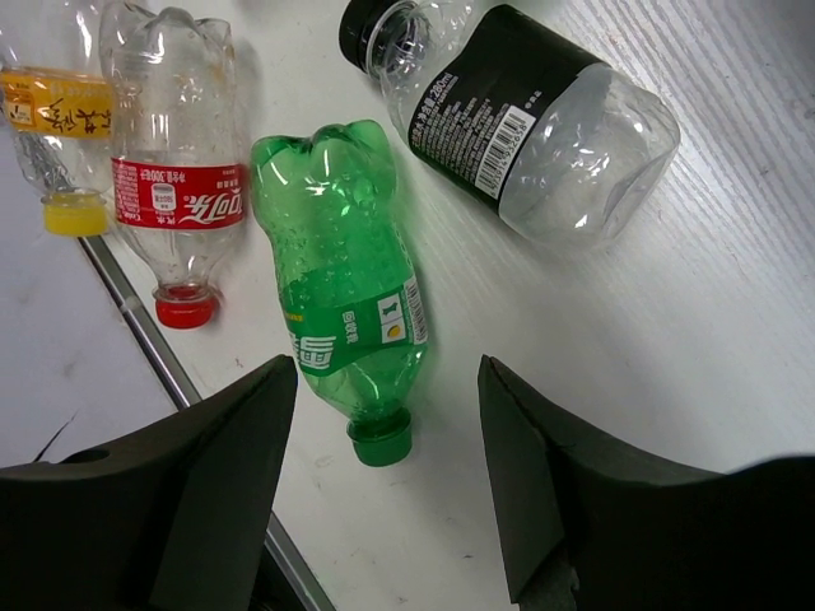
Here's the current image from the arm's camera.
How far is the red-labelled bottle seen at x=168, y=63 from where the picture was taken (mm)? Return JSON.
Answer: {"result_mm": 222}
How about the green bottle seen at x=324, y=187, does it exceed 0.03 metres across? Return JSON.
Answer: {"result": true}
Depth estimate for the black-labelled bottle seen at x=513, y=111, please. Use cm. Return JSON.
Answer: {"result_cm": 15.6}
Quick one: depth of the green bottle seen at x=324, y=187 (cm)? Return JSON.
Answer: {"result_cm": 19.1}
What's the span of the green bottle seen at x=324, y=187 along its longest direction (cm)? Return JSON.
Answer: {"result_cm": 15.3}
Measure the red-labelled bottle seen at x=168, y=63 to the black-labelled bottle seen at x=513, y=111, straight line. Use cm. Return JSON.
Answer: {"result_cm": 16.3}
